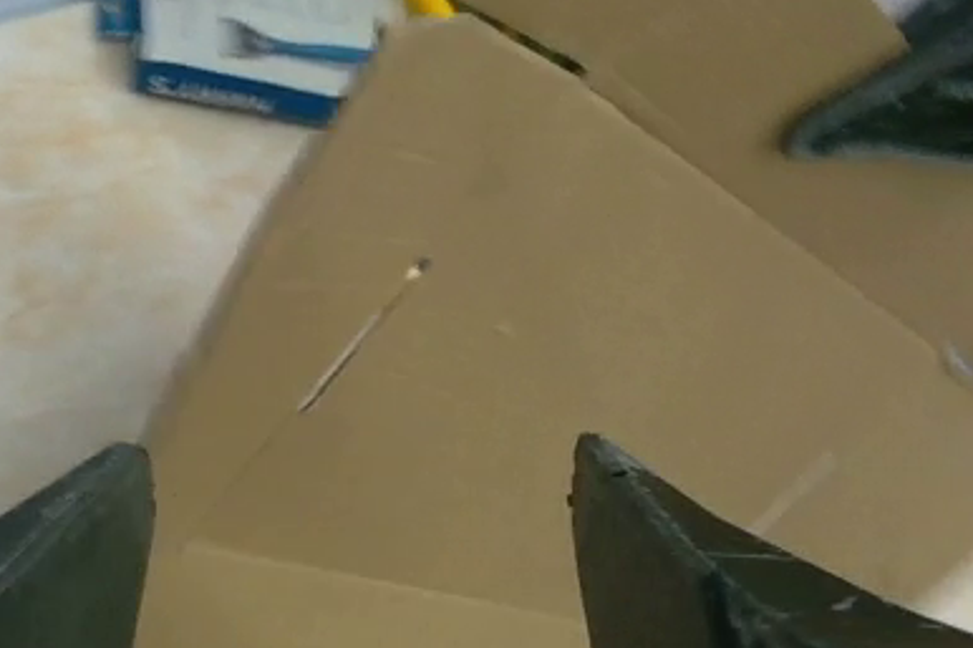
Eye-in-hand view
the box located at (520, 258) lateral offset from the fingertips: right 4.2 cm
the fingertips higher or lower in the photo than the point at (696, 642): higher
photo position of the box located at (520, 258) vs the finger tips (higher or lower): higher
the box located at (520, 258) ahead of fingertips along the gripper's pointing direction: 9.8 cm
